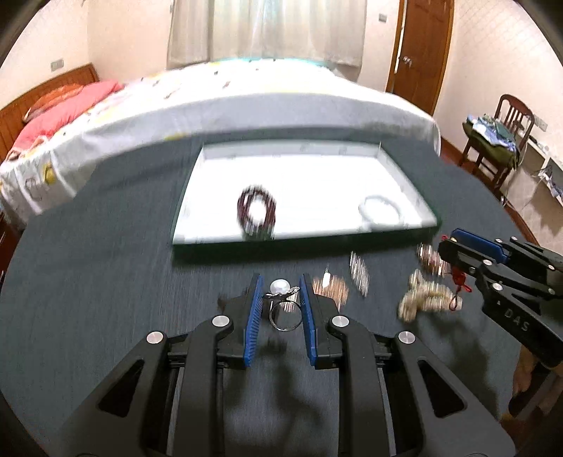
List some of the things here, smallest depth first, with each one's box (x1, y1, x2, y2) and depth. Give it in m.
1. silver hair clip: [349, 251, 369, 298], 0.208 m
2. white tray: [173, 140, 437, 244], 0.304 m
3. bed: [0, 59, 440, 226], 0.445 m

